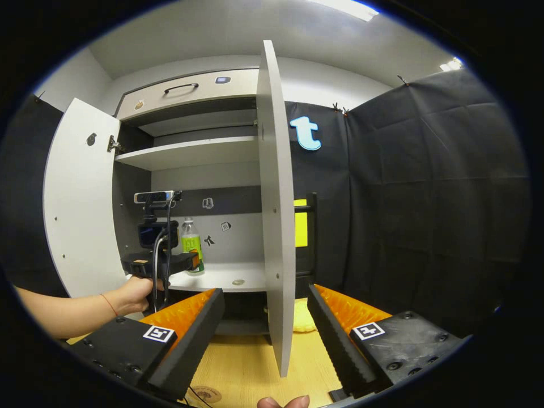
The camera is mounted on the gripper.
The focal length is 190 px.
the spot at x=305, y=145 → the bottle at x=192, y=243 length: 94.9 cm
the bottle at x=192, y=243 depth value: 53.7 cm
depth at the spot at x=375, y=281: 89.9 cm
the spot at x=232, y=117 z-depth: 61.4 cm
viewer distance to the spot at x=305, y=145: 111.8 cm
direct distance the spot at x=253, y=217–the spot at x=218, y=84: 60.4 cm
